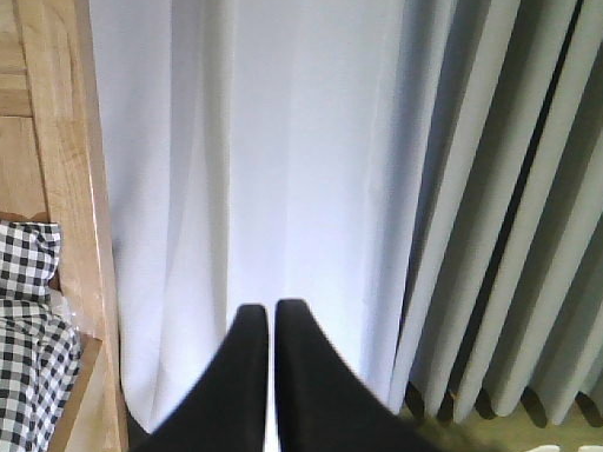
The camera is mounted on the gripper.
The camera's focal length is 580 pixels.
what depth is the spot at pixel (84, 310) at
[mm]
Around 818mm.
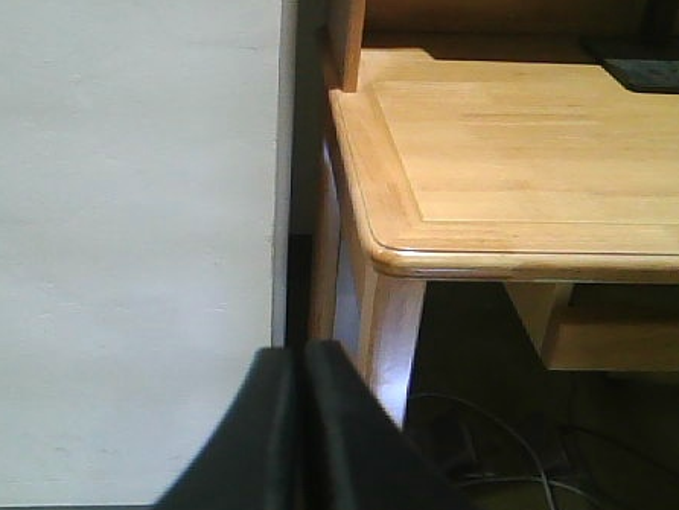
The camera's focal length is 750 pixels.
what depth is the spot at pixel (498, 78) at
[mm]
Around 821mm.
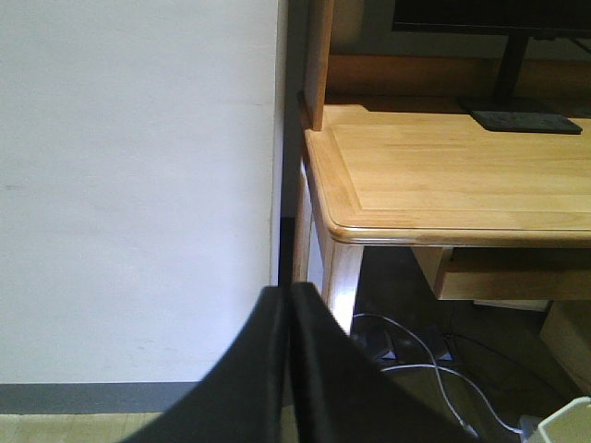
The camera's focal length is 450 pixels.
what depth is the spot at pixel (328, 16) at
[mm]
Around 675mm.
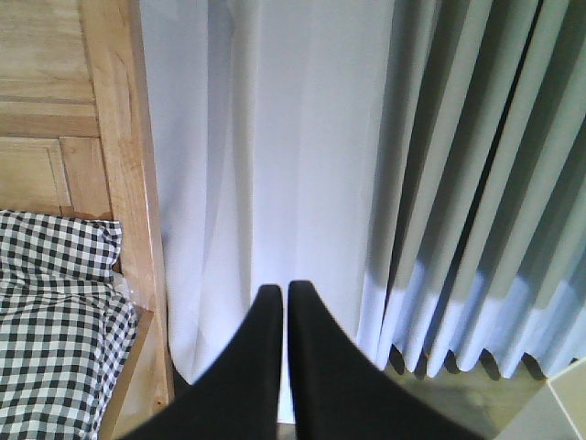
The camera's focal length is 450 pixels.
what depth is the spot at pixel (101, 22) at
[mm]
Around 618mm.
